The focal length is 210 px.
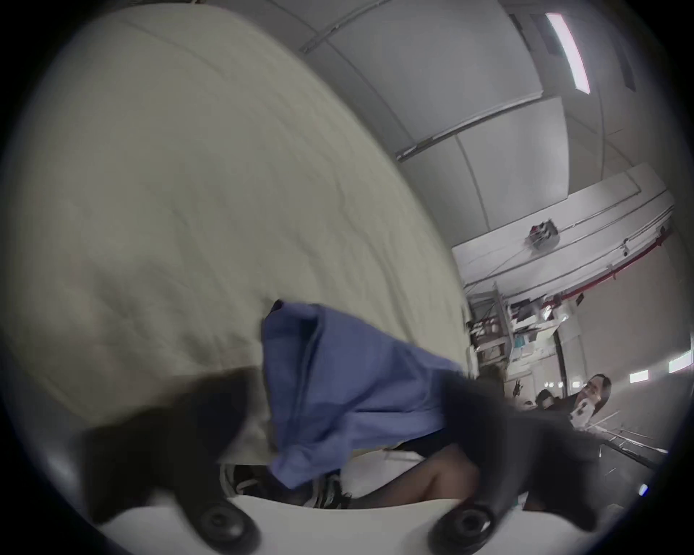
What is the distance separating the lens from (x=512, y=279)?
205.9 cm

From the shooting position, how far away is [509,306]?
1.715m

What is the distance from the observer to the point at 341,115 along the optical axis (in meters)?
0.371

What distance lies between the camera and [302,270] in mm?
151

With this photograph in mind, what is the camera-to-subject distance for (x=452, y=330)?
1.704ft

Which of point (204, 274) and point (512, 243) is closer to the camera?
point (204, 274)

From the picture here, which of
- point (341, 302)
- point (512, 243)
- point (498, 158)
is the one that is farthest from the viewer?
point (512, 243)

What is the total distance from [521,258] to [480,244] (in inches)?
24.25

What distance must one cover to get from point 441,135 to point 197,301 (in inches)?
63.72

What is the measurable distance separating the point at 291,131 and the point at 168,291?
21.6 centimetres

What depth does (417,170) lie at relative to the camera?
1363 millimetres

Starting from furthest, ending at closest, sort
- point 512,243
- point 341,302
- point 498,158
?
point 512,243 → point 498,158 → point 341,302

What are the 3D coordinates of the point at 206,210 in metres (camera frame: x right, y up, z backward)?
(-0.084, 0.041, -0.100)

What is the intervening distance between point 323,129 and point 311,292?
0.883 feet

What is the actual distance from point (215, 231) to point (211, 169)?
4.9cm

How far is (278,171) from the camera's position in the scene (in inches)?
6.30

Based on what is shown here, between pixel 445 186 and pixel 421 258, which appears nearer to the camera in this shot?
pixel 421 258

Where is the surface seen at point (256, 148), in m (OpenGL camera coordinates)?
(-0.079, 0.114, -0.145)

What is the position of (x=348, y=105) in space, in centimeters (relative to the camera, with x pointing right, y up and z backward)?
(0.5, 53.8, -49.1)

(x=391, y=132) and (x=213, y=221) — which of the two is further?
(x=391, y=132)

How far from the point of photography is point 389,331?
0.747 ft

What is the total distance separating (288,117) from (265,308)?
23.8 cm

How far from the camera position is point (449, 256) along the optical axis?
1004 mm
